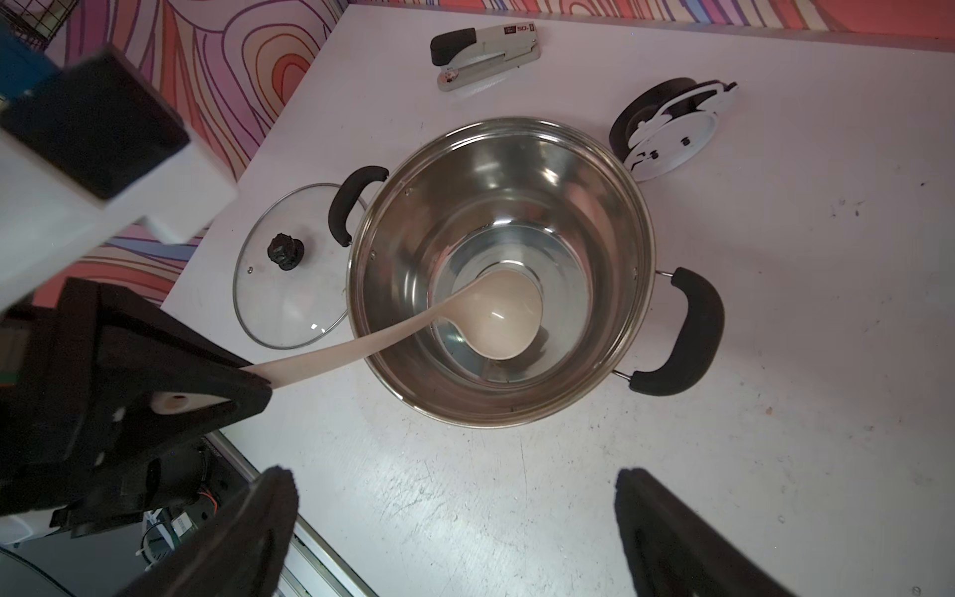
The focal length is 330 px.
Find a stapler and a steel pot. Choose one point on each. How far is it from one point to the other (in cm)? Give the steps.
Stapler: pixel (472, 52), depth: about 46.8 cm
Steel pot: pixel (515, 195), depth: about 37.5 cm
Gap across the image: about 21.8 cm
Depth gap = 46.8 - 37.5 = 9.3 cm
Total distance = sqrt(gap across the image^2 + depth gap^2) = sqrt(21.8^2 + 9.3^2) = 23.7 cm
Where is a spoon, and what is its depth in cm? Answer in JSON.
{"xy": [495, 309], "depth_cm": 32.7}
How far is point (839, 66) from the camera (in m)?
0.354
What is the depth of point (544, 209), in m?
0.369
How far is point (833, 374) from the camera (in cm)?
28.5
